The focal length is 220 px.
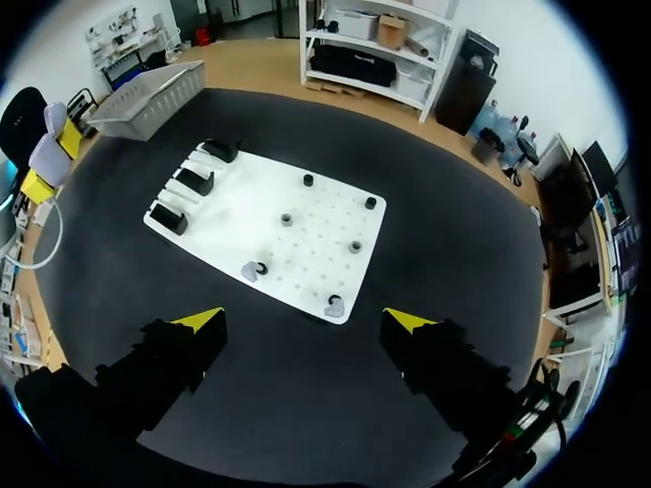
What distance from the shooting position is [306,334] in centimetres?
20.0

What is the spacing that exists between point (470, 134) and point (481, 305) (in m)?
2.195

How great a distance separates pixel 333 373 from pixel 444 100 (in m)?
2.169

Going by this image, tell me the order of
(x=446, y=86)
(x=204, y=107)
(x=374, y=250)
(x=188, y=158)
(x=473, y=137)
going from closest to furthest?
(x=374, y=250) → (x=188, y=158) → (x=204, y=107) → (x=446, y=86) → (x=473, y=137)

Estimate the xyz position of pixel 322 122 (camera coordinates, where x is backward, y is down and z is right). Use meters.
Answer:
(-0.322, -0.192, 0.018)

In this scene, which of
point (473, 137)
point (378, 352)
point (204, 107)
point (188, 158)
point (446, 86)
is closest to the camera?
point (378, 352)

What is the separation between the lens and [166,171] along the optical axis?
0.917 feet

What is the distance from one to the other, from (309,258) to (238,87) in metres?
2.161

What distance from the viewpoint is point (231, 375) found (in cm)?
17.9

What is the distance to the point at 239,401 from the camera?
168 millimetres

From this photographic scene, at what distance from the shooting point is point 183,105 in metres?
0.364

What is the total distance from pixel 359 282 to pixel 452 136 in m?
1.973

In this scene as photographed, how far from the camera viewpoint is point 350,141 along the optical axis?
0.304m

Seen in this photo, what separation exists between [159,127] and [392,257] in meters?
0.505

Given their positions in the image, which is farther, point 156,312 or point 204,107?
point 204,107

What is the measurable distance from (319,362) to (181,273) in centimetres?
18.3

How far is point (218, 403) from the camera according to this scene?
16.4 cm

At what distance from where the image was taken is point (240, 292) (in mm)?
214

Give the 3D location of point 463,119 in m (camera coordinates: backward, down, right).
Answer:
(-1.360, -1.063, 1.357)

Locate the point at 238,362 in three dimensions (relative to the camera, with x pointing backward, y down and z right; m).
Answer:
(-0.185, 0.129, -0.076)

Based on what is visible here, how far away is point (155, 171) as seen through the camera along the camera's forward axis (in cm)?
28.0

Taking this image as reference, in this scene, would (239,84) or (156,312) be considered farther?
(239,84)

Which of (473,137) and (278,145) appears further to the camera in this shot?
(473,137)
